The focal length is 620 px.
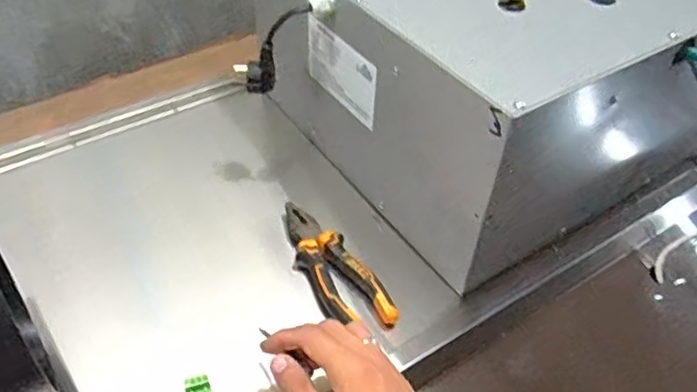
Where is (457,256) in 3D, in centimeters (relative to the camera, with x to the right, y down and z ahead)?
(10.2, 5.7, 57.9)

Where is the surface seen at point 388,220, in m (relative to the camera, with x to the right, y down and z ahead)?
(0.042, 0.026, 0.660)

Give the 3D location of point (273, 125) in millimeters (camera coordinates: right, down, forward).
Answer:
(-98, -92, 809)

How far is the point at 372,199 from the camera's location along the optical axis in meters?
0.672

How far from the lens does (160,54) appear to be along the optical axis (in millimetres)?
1288

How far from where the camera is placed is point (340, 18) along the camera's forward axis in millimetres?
572

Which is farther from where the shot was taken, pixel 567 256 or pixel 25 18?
pixel 25 18

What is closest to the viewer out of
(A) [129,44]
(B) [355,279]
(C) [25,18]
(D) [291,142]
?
(B) [355,279]

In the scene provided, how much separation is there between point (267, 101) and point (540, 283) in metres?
0.438

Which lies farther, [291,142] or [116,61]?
[116,61]

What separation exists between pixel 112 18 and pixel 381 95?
839mm

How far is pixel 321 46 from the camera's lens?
63.0 cm

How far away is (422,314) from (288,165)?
274mm

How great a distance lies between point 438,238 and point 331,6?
24.0cm

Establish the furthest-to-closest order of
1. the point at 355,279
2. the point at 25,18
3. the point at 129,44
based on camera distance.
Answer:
the point at 129,44 → the point at 25,18 → the point at 355,279

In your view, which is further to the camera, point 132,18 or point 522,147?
point 132,18

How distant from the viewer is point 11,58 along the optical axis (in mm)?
1146

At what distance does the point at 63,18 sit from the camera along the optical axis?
1165mm

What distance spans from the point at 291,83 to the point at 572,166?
1.195ft

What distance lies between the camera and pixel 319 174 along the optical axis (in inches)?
29.79

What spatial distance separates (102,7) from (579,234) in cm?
95.7

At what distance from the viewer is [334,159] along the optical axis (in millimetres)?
709

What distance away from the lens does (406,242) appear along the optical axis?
25.52 inches
